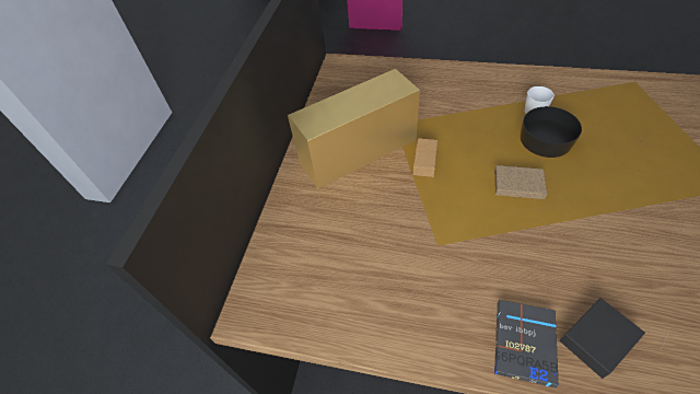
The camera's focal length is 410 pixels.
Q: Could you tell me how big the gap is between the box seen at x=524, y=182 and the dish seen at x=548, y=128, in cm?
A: 4.4 centimeters
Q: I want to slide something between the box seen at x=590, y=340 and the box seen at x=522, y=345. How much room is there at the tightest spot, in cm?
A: 0.7 centimeters
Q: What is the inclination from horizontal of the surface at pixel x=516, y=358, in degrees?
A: 0 degrees
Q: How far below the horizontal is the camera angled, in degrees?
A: 52 degrees
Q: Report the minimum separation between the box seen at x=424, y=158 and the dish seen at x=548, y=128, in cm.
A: 16.2 centimeters
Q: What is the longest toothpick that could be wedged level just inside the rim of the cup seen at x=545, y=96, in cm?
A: 4.7 centimeters
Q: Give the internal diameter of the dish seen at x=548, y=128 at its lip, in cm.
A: 10.1 centimeters
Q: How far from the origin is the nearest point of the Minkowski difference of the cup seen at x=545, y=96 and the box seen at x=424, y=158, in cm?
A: 20.8 centimeters
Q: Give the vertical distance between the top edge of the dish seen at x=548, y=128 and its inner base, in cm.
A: 3.1 centimeters
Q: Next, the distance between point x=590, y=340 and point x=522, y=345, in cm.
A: 8.6 centimeters
